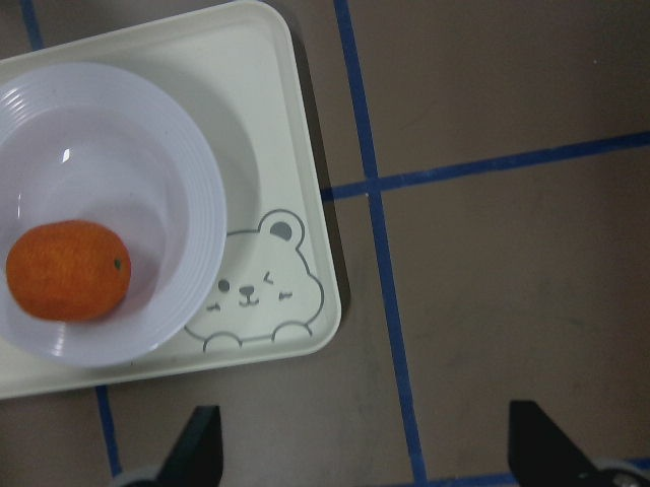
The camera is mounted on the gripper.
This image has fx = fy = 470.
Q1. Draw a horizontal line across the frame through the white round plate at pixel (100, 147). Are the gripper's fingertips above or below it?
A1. In the frame, the gripper's fingertips are below the white round plate at pixel (100, 147).

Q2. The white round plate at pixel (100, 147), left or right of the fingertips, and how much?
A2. Maybe 19.0 centimeters to the left.

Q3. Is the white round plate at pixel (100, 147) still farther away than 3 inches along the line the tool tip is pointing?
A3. Yes.

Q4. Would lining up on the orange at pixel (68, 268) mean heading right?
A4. No.

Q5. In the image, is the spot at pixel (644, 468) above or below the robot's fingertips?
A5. The spot at pixel (644, 468) appears below the robot's fingertips in the image.

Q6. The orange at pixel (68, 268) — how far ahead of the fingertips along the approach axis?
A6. 15.0 centimeters forward.

